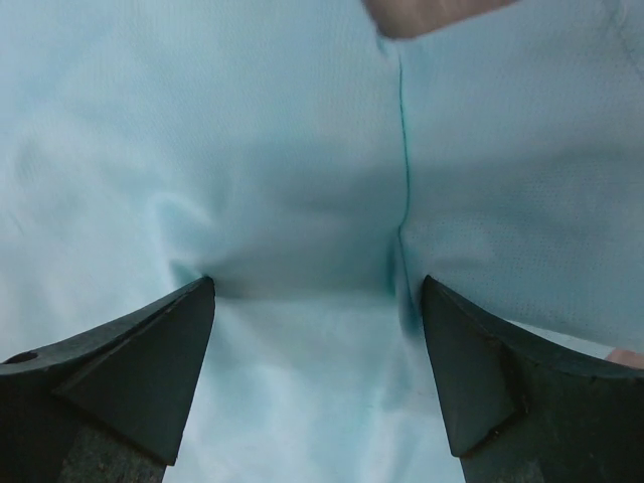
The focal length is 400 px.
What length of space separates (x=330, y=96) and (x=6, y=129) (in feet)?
0.359

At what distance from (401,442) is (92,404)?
0.506 feet

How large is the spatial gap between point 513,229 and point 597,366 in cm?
7.1

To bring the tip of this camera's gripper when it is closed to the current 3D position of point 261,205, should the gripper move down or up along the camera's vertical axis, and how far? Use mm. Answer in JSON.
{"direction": "up", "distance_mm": 30}

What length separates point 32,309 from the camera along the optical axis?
0.166m

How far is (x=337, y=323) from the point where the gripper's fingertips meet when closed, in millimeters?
20

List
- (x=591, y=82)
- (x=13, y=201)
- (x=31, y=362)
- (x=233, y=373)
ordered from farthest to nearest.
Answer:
(x=233, y=373) → (x=13, y=201) → (x=591, y=82) → (x=31, y=362)

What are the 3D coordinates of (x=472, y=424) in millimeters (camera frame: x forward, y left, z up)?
(94, -34, -44)

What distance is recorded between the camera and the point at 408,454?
19.2cm

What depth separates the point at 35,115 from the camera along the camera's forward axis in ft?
0.422

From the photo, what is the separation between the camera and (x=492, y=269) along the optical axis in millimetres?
138

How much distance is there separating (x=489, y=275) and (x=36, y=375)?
0.421 feet

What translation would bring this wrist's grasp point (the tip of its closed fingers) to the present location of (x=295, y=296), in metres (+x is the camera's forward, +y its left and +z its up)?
(0.004, 0.008, -0.003)

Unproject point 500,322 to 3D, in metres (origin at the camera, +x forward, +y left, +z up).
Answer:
(0.099, -0.043, -0.021)

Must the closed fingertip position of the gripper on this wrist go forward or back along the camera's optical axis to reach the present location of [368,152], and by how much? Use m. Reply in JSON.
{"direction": "back", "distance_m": 0.025}

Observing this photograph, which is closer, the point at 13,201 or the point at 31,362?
the point at 31,362

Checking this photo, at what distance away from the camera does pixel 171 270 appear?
0.150m

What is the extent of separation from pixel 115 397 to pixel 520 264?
0.126 metres

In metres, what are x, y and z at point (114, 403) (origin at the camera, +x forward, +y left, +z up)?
(0.081, 0.045, -0.034)

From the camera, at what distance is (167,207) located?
0.140 metres

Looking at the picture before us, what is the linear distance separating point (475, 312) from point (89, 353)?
0.297 ft

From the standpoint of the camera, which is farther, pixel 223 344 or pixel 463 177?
pixel 223 344

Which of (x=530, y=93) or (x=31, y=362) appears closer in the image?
(x=31, y=362)

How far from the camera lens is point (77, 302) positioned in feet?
0.534

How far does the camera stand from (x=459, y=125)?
0.391ft

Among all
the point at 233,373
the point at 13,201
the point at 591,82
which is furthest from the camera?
the point at 233,373

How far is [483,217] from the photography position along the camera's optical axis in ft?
0.434
